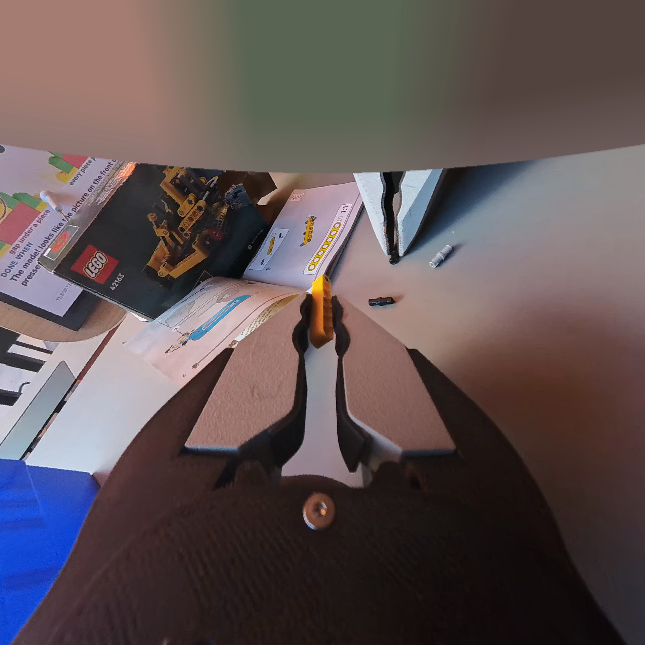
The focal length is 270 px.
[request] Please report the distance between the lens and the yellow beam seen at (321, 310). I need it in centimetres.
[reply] Close to 12.7 cm.
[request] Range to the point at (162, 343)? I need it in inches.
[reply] The point at (162, 343) sits about 7.0 in away.
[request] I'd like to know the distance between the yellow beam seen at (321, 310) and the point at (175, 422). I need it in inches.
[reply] Roughly 3.0 in in a straight line.
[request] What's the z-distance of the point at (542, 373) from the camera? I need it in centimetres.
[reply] Roughly 12.5 cm from the viewpoint.
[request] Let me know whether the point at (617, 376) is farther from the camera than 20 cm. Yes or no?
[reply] no
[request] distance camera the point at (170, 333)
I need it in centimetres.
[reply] Approximately 18.6 cm.
